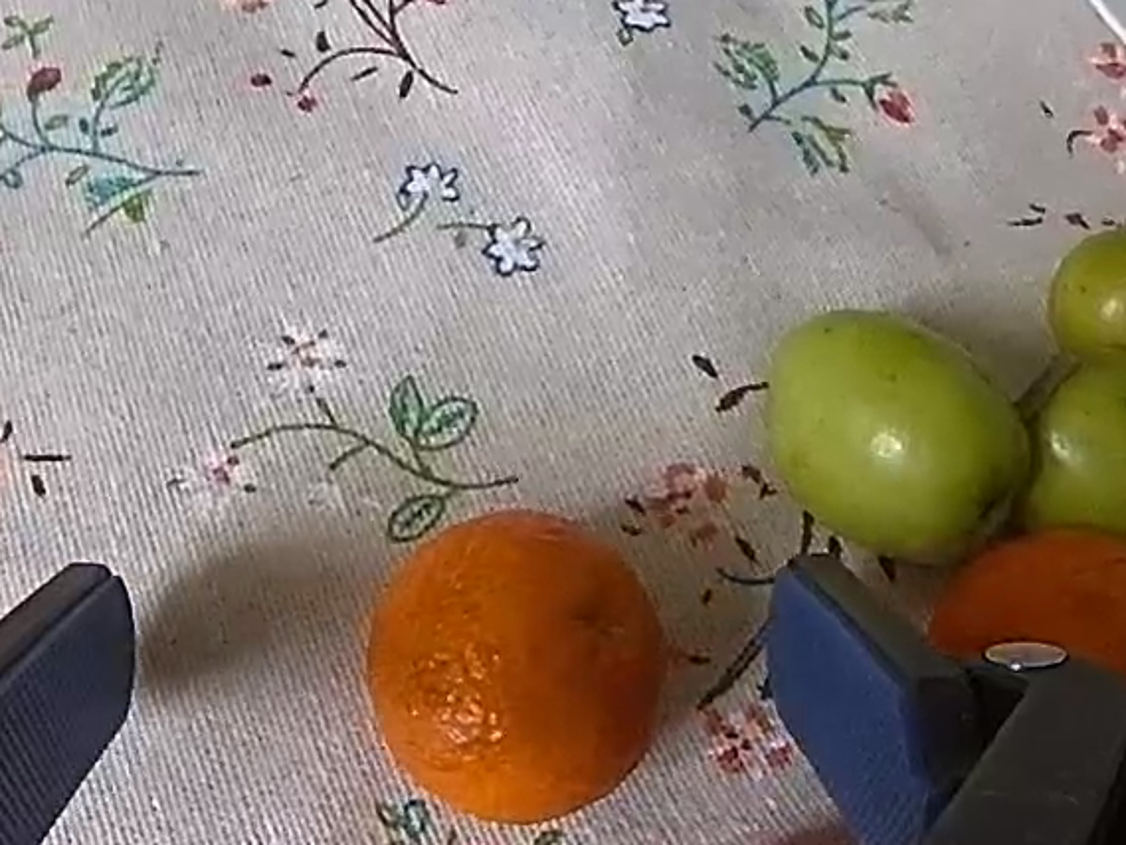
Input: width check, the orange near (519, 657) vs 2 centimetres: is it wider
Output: Yes
